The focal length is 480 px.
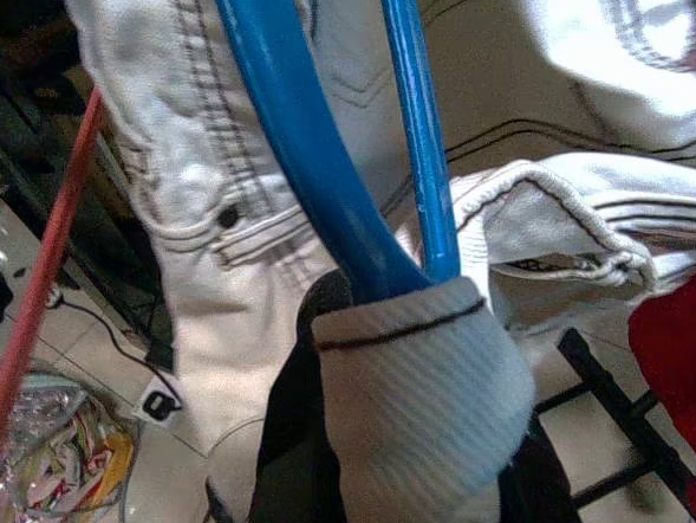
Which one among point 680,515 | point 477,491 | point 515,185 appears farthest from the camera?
point 680,515

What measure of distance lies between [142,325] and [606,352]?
2.970ft

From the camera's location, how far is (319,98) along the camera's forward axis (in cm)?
5.6

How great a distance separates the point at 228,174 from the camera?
0.118 meters

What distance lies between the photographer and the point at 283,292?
12.9 cm

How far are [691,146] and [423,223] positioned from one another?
0.326 feet

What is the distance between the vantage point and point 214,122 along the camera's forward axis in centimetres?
11.2

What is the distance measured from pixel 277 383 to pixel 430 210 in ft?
0.114

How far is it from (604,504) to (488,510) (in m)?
0.915

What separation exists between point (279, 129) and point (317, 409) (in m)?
0.037

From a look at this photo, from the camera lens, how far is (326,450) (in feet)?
0.208

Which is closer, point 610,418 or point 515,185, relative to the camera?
point 515,185

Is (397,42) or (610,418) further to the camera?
(610,418)

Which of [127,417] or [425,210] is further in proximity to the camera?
[127,417]

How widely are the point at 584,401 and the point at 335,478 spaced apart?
3.150 feet

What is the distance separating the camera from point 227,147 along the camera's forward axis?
0.378 feet

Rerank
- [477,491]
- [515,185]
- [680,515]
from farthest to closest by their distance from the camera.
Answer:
[680,515] > [515,185] > [477,491]

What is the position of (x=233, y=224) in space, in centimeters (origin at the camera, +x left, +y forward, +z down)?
(2.9, 12.3, -0.9)

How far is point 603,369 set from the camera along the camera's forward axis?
87.0cm

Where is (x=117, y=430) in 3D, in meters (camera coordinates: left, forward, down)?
(0.411, 0.854, 0.300)

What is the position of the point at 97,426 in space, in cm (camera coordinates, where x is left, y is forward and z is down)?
(43.0, 82.2, 28.3)

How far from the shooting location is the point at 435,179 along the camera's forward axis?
6.7 centimetres

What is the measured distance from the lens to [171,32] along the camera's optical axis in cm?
10.0
